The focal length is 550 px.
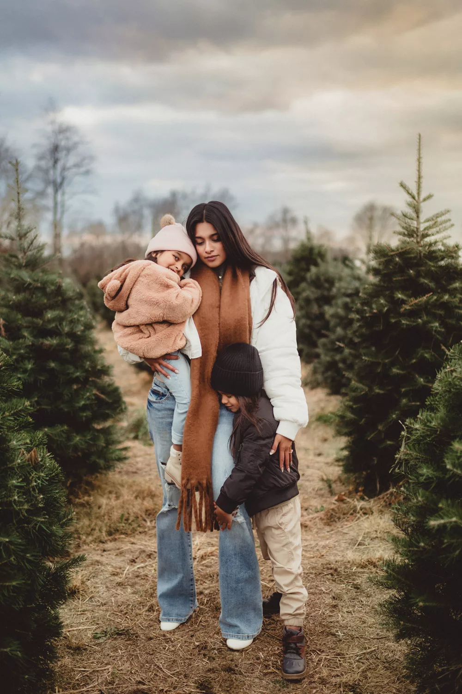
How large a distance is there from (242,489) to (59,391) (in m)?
2.33

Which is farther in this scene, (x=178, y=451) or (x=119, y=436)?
(x=119, y=436)

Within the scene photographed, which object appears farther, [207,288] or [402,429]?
[402,429]

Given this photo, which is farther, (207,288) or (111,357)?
(111,357)

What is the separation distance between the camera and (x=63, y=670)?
2600 mm

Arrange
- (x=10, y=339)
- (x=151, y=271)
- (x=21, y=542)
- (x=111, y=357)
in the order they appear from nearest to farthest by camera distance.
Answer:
1. (x=21, y=542)
2. (x=151, y=271)
3. (x=10, y=339)
4. (x=111, y=357)

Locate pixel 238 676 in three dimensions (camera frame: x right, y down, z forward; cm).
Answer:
(3, 154, 255)

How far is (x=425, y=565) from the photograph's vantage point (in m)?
2.11

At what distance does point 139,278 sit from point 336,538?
2512 mm

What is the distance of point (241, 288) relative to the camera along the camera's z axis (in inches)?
108

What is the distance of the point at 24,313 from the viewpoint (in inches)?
175

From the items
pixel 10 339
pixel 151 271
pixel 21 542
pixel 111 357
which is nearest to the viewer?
pixel 21 542

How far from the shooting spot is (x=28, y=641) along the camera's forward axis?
2180mm

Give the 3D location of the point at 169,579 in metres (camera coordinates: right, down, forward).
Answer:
(-0.33, 1.26, 2.97)

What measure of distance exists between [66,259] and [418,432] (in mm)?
30081

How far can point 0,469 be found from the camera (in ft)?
6.86

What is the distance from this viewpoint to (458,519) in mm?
1761

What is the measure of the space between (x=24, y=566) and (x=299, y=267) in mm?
9099

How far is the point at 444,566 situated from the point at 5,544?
1584 millimetres

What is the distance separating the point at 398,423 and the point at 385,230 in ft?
104

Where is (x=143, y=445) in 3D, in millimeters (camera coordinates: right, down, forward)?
(-1059, 1194, 6652)

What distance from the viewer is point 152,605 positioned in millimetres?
3219

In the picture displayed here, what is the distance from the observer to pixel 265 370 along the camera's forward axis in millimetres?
2713
